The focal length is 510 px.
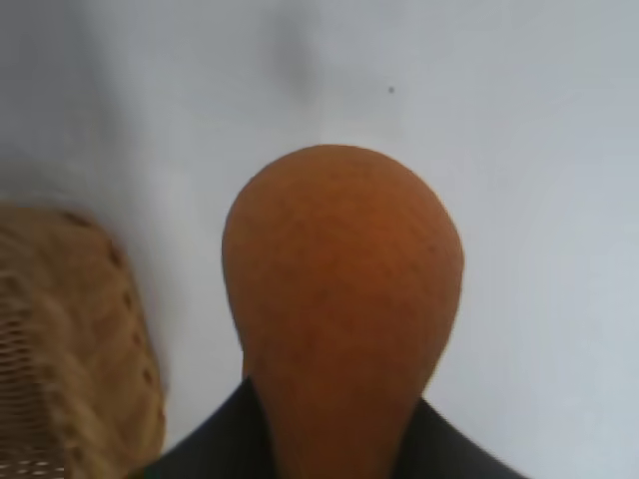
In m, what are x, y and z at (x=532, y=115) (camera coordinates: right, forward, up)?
(0.088, 0.218, 0.048)

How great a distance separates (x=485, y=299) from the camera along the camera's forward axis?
0.247 m

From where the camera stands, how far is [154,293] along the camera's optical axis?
26.3 cm

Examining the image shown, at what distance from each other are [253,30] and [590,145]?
152 mm

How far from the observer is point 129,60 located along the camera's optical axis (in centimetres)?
23.2

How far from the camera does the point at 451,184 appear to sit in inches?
9.03

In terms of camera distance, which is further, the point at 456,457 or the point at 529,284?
the point at 529,284

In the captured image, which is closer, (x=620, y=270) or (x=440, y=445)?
(x=440, y=445)

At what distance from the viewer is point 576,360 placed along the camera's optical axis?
0.251 meters

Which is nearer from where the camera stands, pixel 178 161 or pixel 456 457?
pixel 456 457

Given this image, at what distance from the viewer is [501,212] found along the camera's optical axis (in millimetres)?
230

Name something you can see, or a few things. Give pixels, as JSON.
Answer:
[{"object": "orange", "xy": [339, 300]}]

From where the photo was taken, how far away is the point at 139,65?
0.762 feet

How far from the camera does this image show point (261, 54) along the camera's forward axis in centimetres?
22.7

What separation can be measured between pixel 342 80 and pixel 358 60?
0.035ft

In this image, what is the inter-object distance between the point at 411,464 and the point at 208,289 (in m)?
0.209

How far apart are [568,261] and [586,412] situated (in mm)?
83

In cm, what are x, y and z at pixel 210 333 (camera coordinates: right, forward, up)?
(-6.0, 27.2, -5.6)
